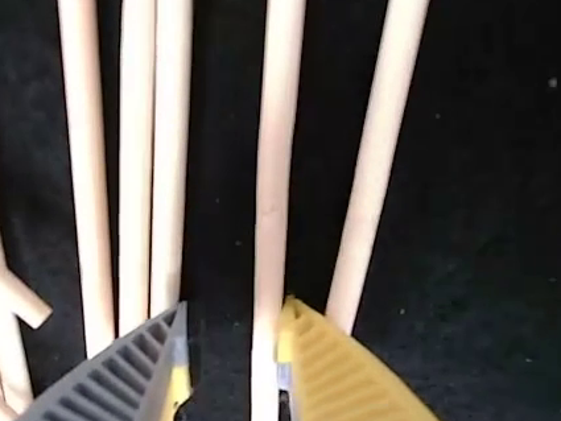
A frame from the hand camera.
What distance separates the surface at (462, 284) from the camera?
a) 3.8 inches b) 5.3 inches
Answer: b
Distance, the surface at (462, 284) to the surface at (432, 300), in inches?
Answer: 0.3 inches
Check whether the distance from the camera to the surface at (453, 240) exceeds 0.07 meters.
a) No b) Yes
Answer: b
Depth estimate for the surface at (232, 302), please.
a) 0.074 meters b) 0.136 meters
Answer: b
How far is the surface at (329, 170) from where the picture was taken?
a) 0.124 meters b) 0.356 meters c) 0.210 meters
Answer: a
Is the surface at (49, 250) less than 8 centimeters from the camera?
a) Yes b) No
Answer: b
